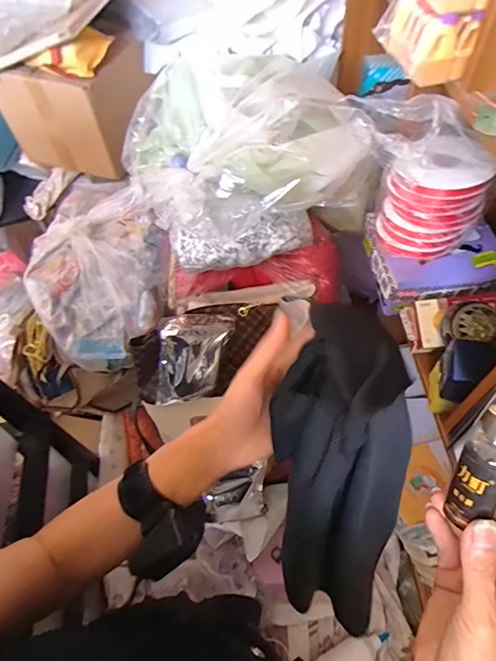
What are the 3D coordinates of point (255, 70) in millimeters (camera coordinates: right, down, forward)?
(13, -460, 724)

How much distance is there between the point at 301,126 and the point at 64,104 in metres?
0.536

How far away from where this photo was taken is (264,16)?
85.1cm

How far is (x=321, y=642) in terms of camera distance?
86.9 cm

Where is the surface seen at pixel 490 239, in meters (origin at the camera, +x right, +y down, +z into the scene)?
(0.435, -0.162, 0.732)

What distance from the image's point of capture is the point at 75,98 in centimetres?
88.9

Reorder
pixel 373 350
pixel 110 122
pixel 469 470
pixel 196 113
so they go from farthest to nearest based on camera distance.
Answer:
1. pixel 110 122
2. pixel 196 113
3. pixel 373 350
4. pixel 469 470

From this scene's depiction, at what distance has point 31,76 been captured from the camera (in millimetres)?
852

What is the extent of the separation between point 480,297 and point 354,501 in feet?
1.684

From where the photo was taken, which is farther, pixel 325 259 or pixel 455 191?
pixel 325 259

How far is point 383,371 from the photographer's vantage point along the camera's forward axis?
0.289 m

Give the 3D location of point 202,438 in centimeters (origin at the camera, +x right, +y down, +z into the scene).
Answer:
(-3.8, 9.1, 34.4)

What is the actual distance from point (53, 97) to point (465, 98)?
0.825m

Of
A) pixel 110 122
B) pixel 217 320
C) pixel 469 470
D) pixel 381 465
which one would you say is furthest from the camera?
pixel 110 122

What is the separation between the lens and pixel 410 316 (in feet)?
2.359

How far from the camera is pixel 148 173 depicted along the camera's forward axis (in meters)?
0.790

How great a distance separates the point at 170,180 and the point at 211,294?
241 millimetres

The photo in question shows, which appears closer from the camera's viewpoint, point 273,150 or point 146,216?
point 273,150

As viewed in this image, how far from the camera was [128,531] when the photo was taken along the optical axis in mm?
381

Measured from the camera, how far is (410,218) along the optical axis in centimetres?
69.7

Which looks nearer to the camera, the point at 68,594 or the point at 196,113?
the point at 68,594

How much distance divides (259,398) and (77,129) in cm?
96.6

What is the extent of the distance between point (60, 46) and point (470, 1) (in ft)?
2.306
